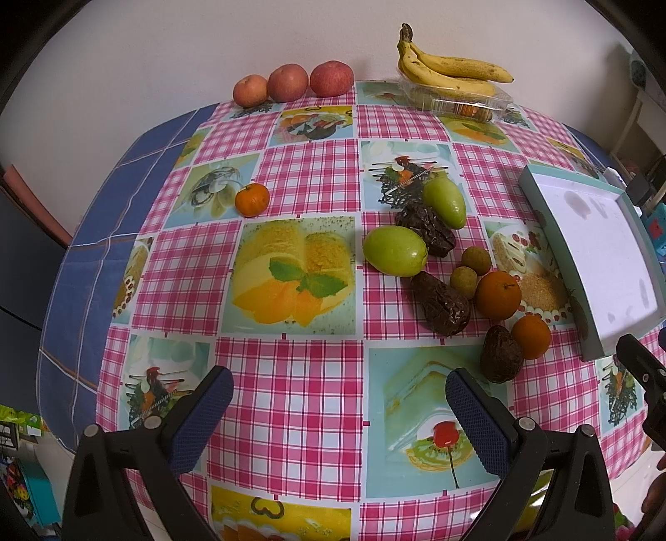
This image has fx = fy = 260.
If the camera image were flipped horizontally, on which side of the small orange near (530, 331) would the green fruit near (391, 249) appear, left or right? Answer in JSON.
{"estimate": "right"}
To switch this shot from landscape to portrait, suppose you rotate it a quarter turn to the right, clockwise. Would the small orange near (530, 331) then sit below or above the green fruit near (391, 249)? Answer in JSON.
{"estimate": "below"}
Does the dark brown fruit near (445, 307) lie within pixel columns width / 2 to width? Answer in JSON.
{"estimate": "yes"}
Reading the photo row by row from the top, which of the small orange near (530, 331) or the green fruit near (391, 249) would you reach first? Answer in JSON.
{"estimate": "the green fruit"}
If pixels are streamed from the bottom row upward, does the small orange near (530, 331) arrive after the green fruit near (391, 249)? Answer in JSON.
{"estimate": "no"}
